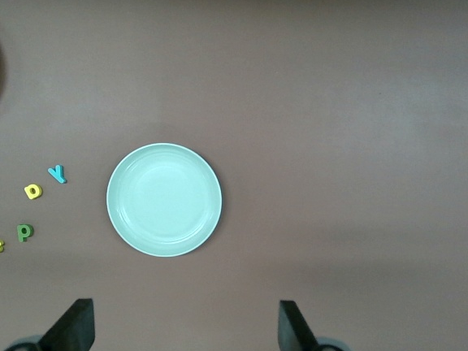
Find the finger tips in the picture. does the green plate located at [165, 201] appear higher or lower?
In the picture, the green plate located at [165, 201] appears higher than the finger tips.

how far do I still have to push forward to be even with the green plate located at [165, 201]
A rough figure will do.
About 40 cm.

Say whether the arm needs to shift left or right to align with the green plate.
Left, I think.

